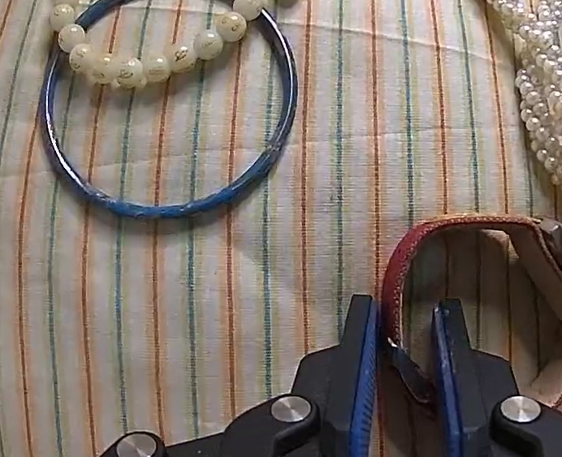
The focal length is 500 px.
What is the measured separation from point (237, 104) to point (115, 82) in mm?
34

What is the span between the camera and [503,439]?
69 millimetres

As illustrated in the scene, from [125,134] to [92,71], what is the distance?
20mm

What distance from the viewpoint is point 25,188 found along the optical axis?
122mm

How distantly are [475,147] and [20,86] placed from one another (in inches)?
5.11

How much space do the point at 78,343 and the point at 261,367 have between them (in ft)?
0.155

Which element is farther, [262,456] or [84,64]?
[84,64]

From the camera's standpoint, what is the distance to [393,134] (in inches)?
5.07

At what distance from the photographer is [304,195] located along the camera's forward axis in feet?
0.414

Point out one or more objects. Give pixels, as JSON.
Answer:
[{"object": "blue bangle", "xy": [172, 97]}, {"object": "cream bead bracelet", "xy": [154, 6]}]

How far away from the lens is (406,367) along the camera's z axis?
114 mm

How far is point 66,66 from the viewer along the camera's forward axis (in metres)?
0.126

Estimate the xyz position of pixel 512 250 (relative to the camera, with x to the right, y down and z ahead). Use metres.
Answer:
(0.063, 0.007, 0.127)

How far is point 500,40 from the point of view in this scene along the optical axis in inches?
5.36

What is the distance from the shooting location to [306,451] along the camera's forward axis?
0.075 meters

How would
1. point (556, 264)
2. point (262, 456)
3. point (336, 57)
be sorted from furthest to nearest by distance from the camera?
point (336, 57)
point (556, 264)
point (262, 456)

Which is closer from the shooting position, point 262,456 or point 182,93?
point 262,456

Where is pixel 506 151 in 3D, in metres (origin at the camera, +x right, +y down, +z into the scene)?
(0.063, -0.022, 0.130)
